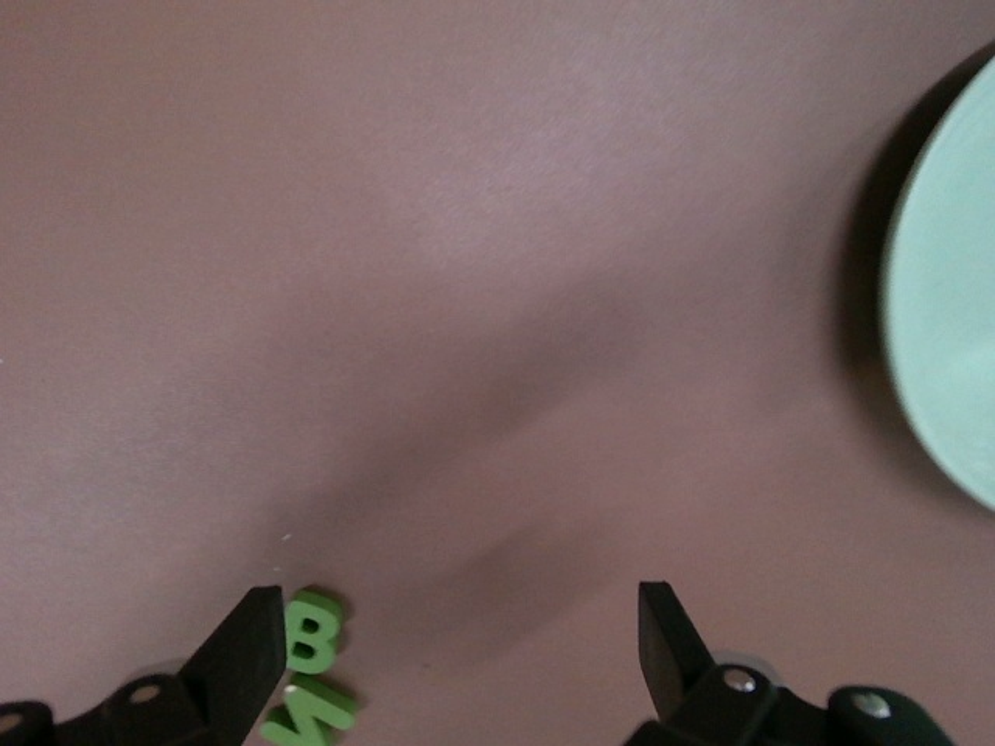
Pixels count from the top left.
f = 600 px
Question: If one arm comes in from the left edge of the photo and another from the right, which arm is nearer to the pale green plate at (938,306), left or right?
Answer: right

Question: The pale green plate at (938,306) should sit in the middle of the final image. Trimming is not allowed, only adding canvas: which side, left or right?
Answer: right

